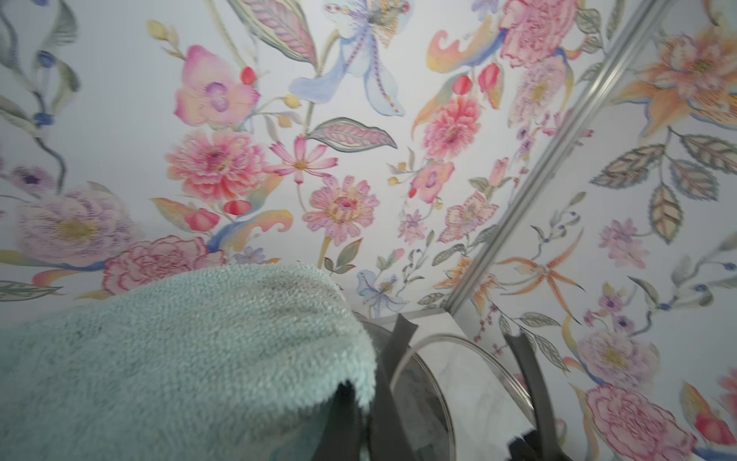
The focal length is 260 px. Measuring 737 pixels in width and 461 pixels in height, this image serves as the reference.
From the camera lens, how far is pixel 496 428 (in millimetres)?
565

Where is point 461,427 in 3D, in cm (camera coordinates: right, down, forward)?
(20.3, 39.8, 54.1)

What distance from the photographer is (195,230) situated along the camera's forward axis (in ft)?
1.294

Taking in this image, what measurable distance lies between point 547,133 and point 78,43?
79.7cm

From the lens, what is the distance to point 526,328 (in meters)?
0.679

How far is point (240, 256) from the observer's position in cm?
45.3

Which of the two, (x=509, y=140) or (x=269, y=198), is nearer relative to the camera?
(x=269, y=198)

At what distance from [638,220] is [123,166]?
86.3 cm

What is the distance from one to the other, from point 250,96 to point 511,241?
27.97 inches

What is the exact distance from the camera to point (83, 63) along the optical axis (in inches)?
10.01

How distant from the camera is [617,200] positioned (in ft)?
1.780

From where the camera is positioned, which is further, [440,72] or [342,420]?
[440,72]

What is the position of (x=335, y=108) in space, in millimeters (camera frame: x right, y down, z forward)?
(-44, -162, 382)

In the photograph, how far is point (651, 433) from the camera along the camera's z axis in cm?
48.3

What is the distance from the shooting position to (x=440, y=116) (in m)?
0.467

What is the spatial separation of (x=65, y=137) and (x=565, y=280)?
891 millimetres

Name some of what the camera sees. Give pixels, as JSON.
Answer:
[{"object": "cloth", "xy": [179, 359]}]

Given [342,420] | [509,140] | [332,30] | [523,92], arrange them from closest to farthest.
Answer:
1. [342,420]
2. [332,30]
3. [523,92]
4. [509,140]
